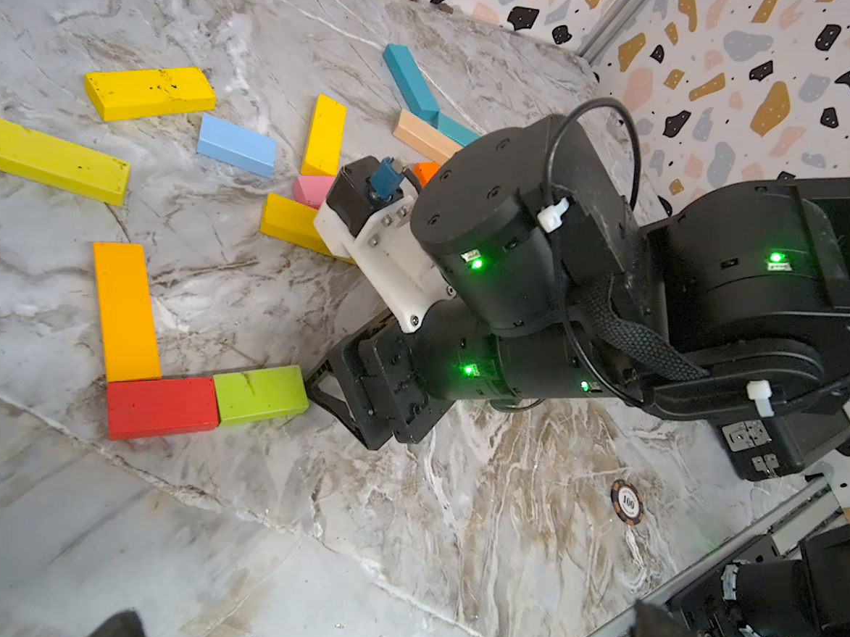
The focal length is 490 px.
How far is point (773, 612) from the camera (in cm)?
42.9
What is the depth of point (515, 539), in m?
0.392
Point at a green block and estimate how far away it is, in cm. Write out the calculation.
Position in the image: (257, 395)
Endpoints: (217, 401), (304, 387)
Span in pixels = √((304 - 217)² + (401 - 387)²) = 88 px
True span ≈ 5.8 cm
Depth = focal length × true span / span in pixels = 490 × 5.8 / 88 = 32.3 cm
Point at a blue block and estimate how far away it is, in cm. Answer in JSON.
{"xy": [232, 144], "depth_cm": 39.2}
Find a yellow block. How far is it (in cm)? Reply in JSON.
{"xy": [1, 144], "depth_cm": 31.0}
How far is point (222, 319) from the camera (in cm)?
34.8
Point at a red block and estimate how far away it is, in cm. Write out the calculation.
Position in the image: (160, 406)
Endpoints: (161, 379), (164, 434)
Span in pixels = √((164 - 161)² + (434 - 379)²) = 55 px
True span ≈ 3.2 cm
Depth = focal length × true span / span in pixels = 490 × 3.2 / 55 = 28.5 cm
